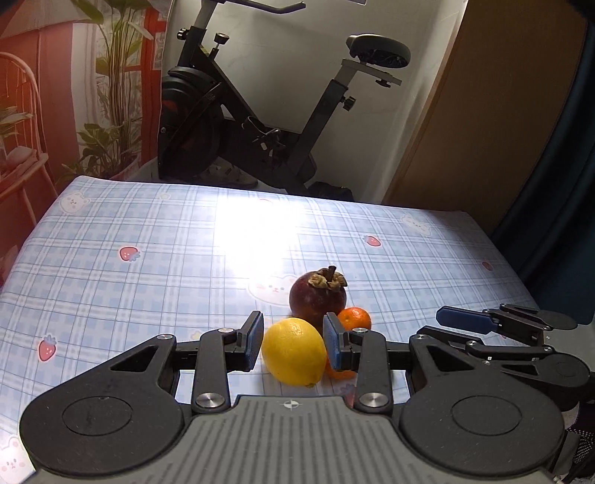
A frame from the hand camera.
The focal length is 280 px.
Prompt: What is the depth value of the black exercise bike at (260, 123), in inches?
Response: 30.8 in

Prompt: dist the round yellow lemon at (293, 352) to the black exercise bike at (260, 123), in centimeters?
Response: 75.1 cm

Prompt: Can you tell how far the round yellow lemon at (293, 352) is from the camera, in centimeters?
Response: 21.2 cm

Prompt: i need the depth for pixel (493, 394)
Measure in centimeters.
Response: 5.2 cm

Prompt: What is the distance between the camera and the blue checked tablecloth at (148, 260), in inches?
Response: 11.5 in

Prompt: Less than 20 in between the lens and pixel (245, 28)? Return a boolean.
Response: false

